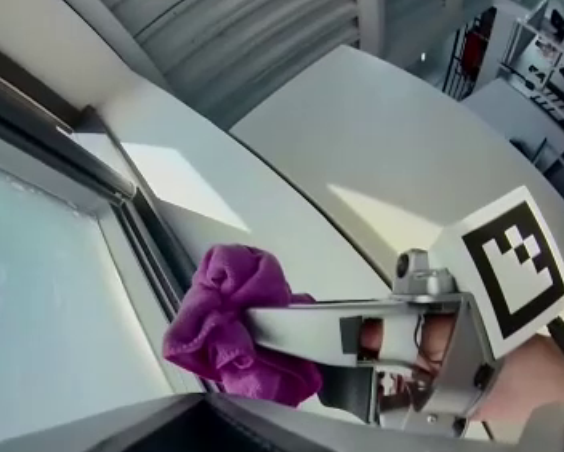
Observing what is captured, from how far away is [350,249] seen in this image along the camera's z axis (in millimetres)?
412

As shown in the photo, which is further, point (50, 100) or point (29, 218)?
point (50, 100)

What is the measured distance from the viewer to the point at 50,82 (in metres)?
0.607

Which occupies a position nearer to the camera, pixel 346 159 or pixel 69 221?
pixel 69 221

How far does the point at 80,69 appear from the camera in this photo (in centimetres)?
67.3

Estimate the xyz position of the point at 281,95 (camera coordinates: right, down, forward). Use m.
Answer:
(0.011, -0.322, 0.593)

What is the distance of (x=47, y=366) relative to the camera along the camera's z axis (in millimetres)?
136

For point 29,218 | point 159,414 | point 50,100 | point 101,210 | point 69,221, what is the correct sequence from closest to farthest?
point 159,414, point 29,218, point 69,221, point 101,210, point 50,100

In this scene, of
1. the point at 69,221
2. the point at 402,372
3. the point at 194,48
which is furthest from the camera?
the point at 194,48

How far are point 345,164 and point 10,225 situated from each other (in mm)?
567

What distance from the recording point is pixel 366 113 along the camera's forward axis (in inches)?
20.78

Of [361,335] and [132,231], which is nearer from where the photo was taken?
[361,335]

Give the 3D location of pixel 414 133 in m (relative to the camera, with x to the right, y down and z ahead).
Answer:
(0.270, -0.187, 0.489)

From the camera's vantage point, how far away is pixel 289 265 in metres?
0.420

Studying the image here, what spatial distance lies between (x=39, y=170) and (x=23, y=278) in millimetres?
245

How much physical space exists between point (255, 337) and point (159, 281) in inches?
11.34

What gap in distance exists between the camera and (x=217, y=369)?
0.125 m

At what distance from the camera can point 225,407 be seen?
7.8cm

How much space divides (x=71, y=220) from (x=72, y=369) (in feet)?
1.022

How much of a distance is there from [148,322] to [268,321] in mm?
288

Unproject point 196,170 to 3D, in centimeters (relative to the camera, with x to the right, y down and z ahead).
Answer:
(-19.2, -13.5, 54.3)

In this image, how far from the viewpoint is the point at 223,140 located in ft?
1.834

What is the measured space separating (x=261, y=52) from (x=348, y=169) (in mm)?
1628
